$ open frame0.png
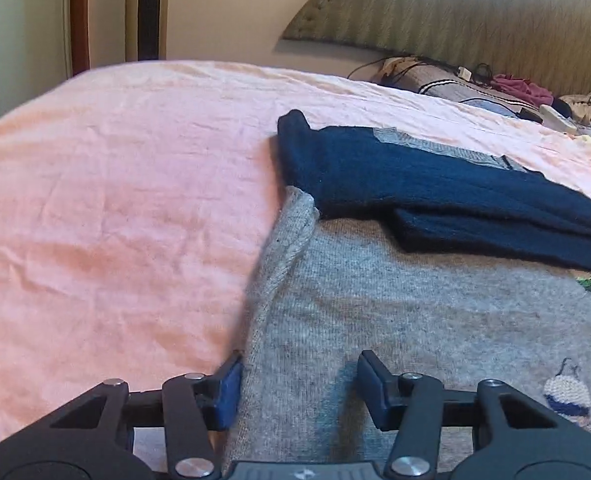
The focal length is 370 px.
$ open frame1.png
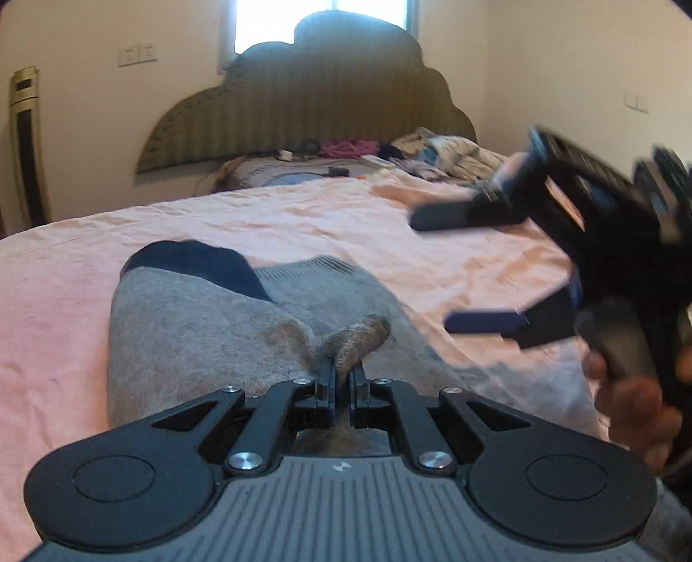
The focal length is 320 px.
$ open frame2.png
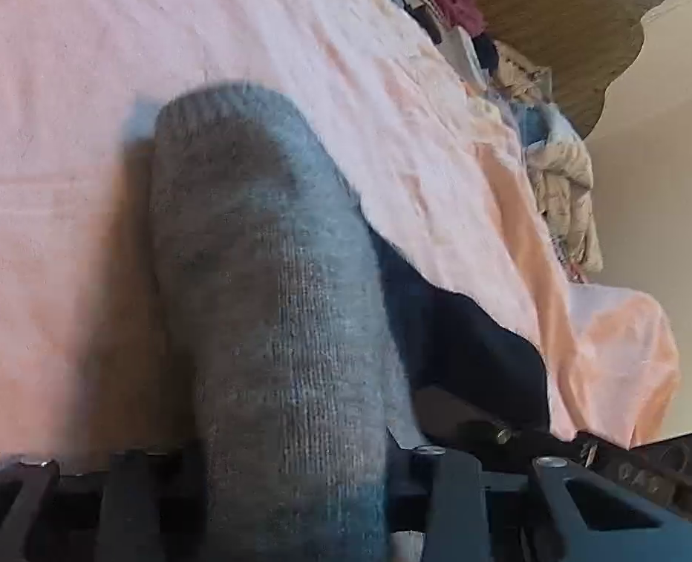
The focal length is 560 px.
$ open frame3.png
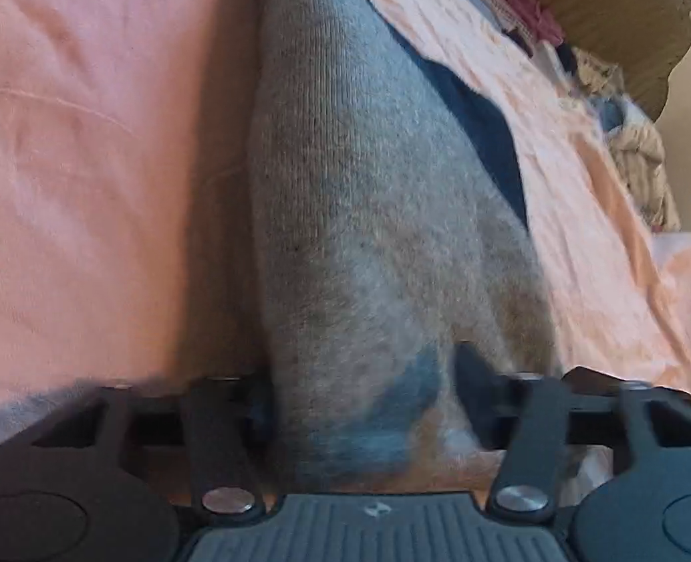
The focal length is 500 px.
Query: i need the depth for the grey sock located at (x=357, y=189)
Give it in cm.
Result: Approximately 13.7 centimeters
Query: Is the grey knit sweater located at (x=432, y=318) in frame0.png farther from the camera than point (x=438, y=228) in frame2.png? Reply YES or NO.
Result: NO
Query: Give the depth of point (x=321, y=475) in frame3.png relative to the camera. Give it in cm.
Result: Approximately 10.3 centimeters
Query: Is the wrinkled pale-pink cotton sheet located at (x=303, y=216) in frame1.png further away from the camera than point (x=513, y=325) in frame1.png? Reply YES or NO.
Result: YES
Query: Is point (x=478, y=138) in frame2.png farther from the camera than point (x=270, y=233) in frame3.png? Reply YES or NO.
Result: YES
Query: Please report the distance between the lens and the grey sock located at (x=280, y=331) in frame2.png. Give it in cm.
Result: Approximately 10.5 centimeters
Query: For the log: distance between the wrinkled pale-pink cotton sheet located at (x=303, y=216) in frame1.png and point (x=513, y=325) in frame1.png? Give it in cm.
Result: Approximately 40.9 centimeters
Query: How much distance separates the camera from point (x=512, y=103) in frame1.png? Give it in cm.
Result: Approximately 172.5 centimeters
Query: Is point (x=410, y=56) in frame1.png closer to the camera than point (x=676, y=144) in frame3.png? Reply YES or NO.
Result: YES
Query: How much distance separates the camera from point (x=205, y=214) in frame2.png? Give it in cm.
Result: Approximately 12.7 centimeters
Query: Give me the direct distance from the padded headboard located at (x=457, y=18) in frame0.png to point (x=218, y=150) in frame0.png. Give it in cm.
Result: Approximately 130.5 centimeters
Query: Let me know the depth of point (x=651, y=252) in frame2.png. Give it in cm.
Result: Approximately 197.2 centimeters
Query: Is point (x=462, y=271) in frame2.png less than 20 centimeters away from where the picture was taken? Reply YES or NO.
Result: NO
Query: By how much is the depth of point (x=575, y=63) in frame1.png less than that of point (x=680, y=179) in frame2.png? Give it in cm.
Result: 72.2 centimeters
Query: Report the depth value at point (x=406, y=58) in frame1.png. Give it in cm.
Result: Approximately 142.9 centimeters
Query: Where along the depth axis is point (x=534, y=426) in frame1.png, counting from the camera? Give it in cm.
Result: Approximately 6.4 centimeters
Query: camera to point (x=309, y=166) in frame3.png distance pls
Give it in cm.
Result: Approximately 13.5 centimeters
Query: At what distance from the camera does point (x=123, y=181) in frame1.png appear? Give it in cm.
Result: Approximately 107.2 centimeters
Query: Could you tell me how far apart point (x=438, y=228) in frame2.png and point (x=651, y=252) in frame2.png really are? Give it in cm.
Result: Approximately 197.6 centimeters
